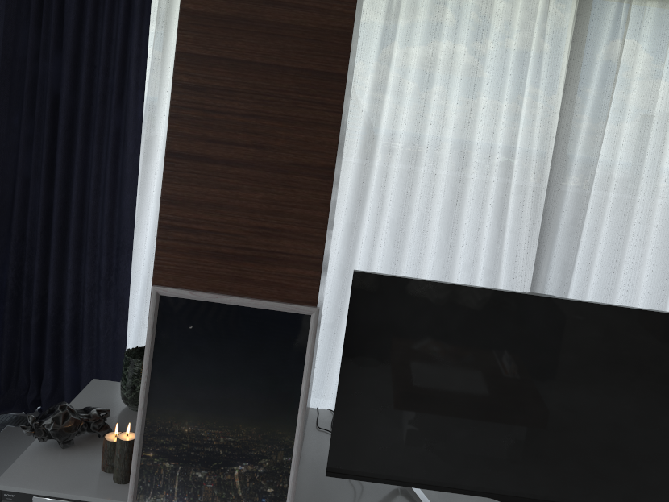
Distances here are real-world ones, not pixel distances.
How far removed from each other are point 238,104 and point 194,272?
52cm

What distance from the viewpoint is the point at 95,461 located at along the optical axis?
252 cm

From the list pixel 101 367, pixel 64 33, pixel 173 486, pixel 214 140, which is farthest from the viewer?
pixel 101 367

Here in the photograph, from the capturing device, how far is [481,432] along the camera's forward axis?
2383 millimetres

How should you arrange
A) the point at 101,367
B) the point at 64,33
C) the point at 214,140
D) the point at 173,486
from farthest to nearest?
the point at 101,367 → the point at 64,33 → the point at 173,486 → the point at 214,140

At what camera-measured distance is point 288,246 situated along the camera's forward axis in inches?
83.4

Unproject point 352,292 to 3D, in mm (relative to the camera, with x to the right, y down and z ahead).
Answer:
(59, 132, 2296)

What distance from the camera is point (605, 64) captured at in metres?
3.35

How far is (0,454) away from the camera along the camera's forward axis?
342 centimetres

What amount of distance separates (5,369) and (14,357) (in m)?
0.07

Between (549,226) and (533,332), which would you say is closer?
(533,332)

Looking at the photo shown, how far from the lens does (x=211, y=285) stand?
215 centimetres

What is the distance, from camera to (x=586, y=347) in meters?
2.30

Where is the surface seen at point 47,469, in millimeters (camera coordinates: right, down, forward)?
(-934, 707, 2443)

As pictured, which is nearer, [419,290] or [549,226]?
[419,290]

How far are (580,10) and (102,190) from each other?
251cm

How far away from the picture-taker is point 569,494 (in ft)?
7.93

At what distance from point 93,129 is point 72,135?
11 centimetres

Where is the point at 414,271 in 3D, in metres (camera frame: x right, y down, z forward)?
(0.41, 0.10, 3.66)

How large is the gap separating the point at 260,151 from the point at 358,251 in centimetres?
167

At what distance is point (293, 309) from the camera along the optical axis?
2.14 m

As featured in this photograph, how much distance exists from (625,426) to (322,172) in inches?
51.3

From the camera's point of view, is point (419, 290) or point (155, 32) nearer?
point (419, 290)
